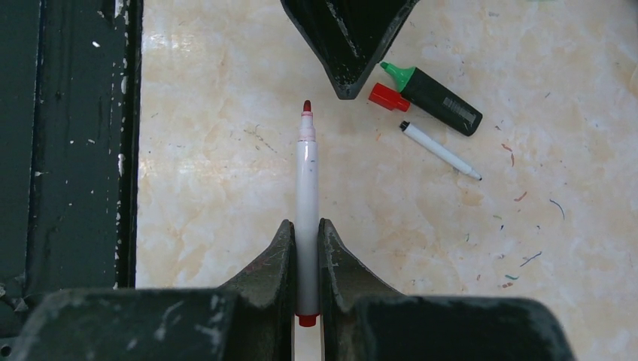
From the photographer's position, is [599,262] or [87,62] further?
[599,262]

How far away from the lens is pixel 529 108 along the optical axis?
297 millimetres

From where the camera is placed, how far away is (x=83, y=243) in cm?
24.2

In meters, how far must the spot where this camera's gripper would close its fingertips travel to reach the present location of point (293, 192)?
0.119

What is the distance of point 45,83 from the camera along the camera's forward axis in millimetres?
248

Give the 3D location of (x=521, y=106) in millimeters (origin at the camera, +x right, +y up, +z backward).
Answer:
(186, 70, -297)

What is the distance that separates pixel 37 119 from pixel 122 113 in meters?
0.060

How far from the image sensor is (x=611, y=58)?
312mm

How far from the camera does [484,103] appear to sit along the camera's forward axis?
0.960ft

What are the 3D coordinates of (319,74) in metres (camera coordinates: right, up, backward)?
(0.000, 0.093, -0.277)

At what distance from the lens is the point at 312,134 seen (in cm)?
12.8

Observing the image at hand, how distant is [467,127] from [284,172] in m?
0.160

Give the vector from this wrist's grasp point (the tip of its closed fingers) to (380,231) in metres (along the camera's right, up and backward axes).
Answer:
(0.055, -0.020, -0.123)

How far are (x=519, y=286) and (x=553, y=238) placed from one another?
2.12 inches

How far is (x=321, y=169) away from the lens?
0.270 meters

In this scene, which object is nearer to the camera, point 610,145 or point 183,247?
point 183,247

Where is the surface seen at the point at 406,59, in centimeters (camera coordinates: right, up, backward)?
(7.7, 10.9, -28.7)

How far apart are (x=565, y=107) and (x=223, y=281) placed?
13.50 inches

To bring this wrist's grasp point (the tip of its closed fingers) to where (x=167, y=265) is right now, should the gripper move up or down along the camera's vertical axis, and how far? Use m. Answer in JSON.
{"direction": "down", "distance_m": 0.044}

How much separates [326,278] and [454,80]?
26.6 cm

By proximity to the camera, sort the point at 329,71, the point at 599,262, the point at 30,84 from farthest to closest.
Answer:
the point at 599,262
the point at 30,84
the point at 329,71

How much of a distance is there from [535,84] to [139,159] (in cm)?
35.3

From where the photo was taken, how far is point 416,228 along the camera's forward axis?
0.275 meters

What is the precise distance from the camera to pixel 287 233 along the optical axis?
0.403 ft

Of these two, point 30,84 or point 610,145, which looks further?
point 610,145

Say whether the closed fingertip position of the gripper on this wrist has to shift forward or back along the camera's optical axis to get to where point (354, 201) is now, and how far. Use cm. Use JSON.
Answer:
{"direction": "forward", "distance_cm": 12.2}

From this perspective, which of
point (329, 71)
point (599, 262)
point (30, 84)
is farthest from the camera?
point (599, 262)
